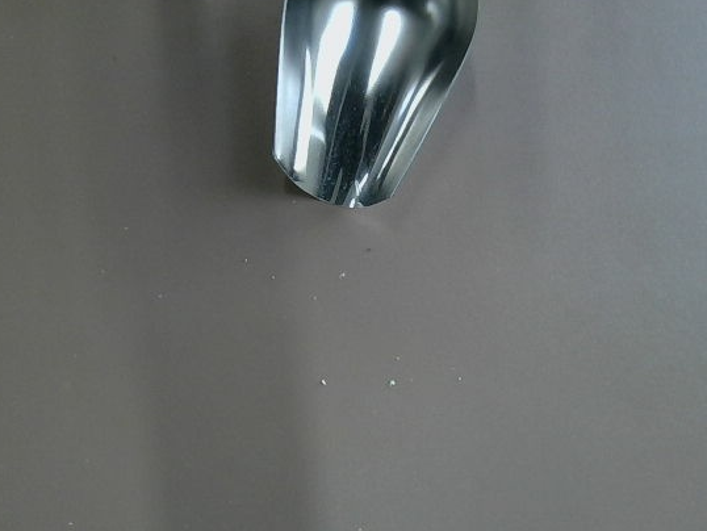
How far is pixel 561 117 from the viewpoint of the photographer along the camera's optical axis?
33.8 cm

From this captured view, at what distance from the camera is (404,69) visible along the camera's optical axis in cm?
31.9

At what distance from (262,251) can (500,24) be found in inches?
7.24

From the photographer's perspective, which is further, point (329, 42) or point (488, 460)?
point (488, 460)

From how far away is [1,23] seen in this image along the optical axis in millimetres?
357

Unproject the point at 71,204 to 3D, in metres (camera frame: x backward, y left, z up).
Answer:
(-0.356, 0.164, 0.035)

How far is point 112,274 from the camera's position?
1.164ft

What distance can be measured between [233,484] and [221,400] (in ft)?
0.163

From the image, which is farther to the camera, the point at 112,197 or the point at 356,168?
the point at 112,197

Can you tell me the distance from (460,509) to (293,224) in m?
0.189

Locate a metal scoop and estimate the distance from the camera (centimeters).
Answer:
(373, 82), 32.0 centimeters

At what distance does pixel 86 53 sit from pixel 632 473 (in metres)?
0.393

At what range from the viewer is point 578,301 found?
0.338 meters

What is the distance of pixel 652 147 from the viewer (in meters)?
0.335

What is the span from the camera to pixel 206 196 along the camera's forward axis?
35.1 centimetres

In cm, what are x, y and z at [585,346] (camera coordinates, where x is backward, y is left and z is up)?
(-33.9, -13.0, -4.5)

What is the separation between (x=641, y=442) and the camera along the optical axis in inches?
13.28

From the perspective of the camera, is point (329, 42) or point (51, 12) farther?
point (51, 12)
